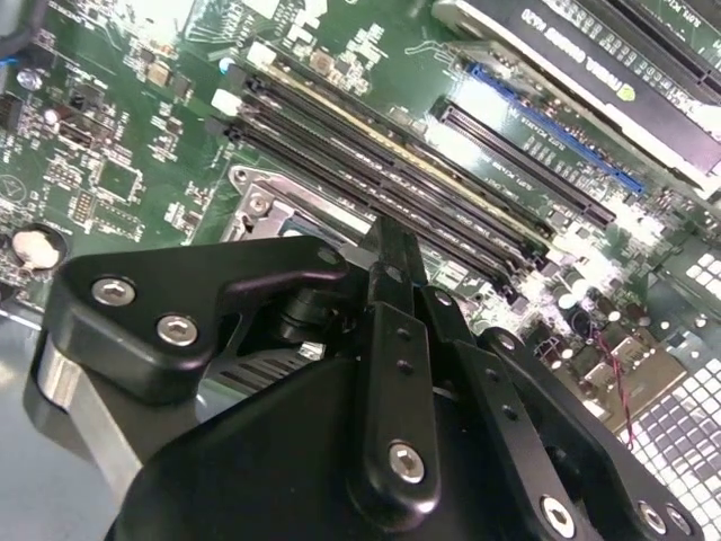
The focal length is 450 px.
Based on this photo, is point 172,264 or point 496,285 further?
point 496,285

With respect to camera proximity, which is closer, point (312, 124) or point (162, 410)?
point (162, 410)

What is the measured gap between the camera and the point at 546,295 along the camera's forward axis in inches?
8.79

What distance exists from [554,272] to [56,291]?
185mm

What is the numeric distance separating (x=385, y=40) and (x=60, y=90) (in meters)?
0.132

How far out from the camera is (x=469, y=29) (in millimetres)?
122

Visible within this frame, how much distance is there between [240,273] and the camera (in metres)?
0.090

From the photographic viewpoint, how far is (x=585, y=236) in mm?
207

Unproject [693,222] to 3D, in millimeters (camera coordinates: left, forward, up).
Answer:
(-156, 205, 21)

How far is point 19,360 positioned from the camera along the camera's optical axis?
206 mm

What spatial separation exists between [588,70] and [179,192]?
0.164m

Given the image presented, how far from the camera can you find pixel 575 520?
0.066 m

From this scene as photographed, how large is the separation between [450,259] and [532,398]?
111 millimetres

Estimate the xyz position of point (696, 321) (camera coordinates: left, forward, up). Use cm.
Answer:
(-15.3, 20.0, -2.4)

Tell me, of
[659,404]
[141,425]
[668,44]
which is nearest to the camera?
[141,425]

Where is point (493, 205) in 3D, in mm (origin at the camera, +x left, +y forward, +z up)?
(-60, 199, 28)

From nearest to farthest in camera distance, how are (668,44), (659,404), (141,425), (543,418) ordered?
(141,425)
(543,418)
(668,44)
(659,404)

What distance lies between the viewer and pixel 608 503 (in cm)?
8.1

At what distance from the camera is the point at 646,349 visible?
0.219 meters

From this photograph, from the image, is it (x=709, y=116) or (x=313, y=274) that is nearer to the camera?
(x=313, y=274)

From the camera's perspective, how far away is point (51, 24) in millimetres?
168

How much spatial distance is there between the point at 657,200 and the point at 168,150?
0.218 metres
